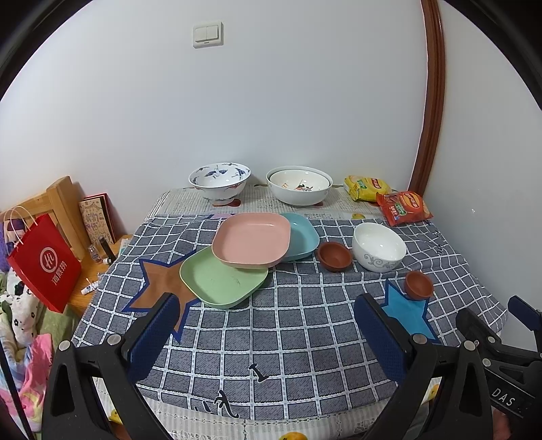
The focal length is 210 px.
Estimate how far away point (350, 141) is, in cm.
63.0
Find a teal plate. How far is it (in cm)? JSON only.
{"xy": [301, 235], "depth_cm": 47.8}
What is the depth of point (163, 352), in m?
0.25
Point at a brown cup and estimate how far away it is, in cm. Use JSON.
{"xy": [334, 256], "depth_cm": 41.9}
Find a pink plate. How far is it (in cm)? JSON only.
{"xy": [252, 239], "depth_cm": 42.5}
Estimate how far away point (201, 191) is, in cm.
53.1
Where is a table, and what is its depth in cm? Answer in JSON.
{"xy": [305, 342], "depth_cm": 28.2}
